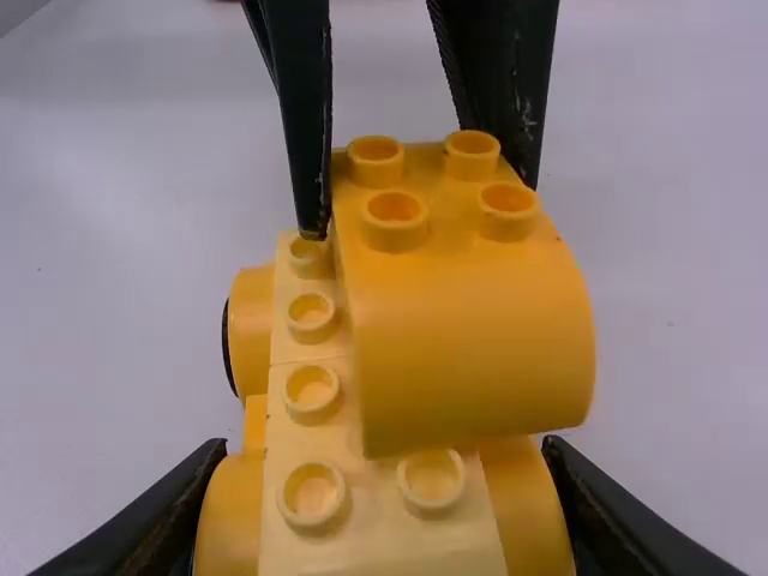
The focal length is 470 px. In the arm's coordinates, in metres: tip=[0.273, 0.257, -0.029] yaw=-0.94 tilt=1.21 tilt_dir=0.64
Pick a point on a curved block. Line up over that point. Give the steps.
Curved block: at (475, 324)
Spot straight below the gripper: (388, 466)
Offset right in the image ≈ 0.014 m
Offset up in the image ≈ 0.000 m
Image right, in the arm's axes = (cos(yaw), sin(yaw)) = (cos(-0.94), sin(-0.94)) = (0.590, -0.808)
Image up, in the arm's axes = (-sin(yaw), cos(yaw)) = (0.808, 0.590)
Move = offset right × image right + offset up × image up = 0.014 × (0.590, -0.808) + 0.000 × (0.808, 0.590) = (0.008, -0.011) m
Target = tip + move = (0.273, 0.257) + (0.008, -0.011) = (0.281, 0.246) m
Distance to move = √(0.008² + (-0.011)²) = 0.014 m
Already lined up (within 0.02 m)? 0.014 < 0.02, so yes
